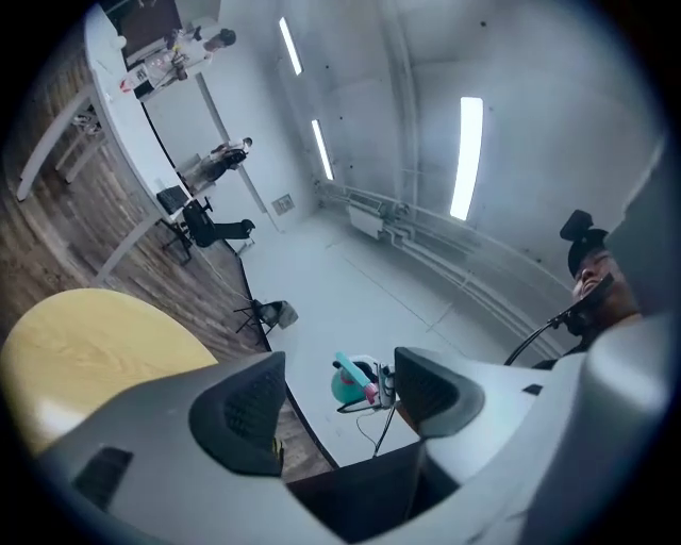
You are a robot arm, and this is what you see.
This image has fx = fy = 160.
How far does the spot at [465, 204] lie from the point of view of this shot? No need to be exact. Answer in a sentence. Seen from the camera, the spot at [465, 204] lies at a depth of 5ft.
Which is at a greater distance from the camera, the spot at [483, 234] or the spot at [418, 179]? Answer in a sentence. Of the spot at [483, 234] and the spot at [418, 179], the one sitting further away is the spot at [418, 179].
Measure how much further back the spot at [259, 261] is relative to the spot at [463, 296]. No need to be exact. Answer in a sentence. The camera's distance to the spot at [259, 261] is greater than its distance to the spot at [463, 296] by 6ft.
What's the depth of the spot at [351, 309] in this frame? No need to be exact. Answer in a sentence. The range from the camera to the spot at [351, 309] is 9ft.
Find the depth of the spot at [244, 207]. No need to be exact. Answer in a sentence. The range from the camera to the spot at [244, 207] is 13ft.
